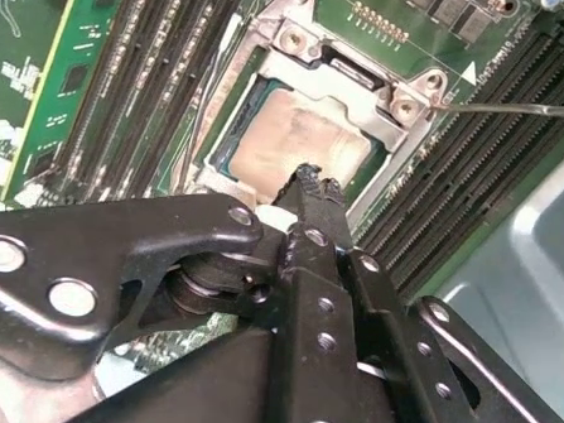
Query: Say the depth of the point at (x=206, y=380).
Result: It's roughly 0.070 metres from the lens.
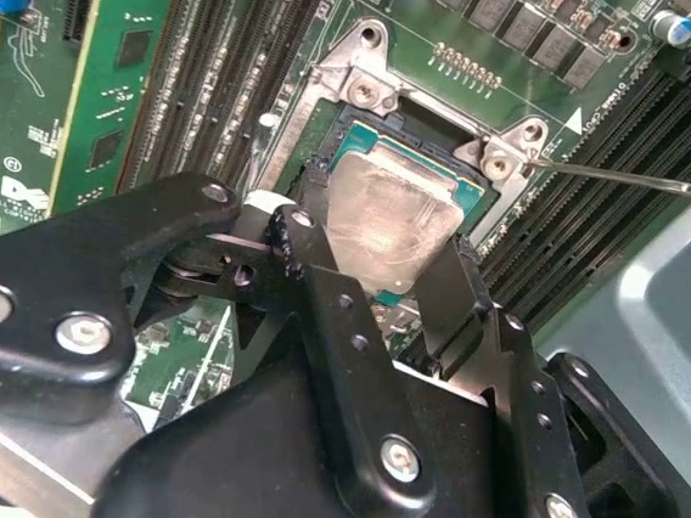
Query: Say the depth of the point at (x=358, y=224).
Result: It's roughly 0.146 metres from the lens.
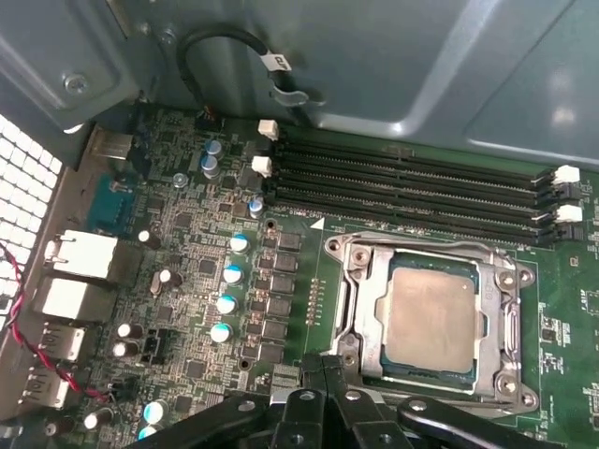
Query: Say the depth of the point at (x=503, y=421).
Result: It's roughly 0.160 metres from the lens.
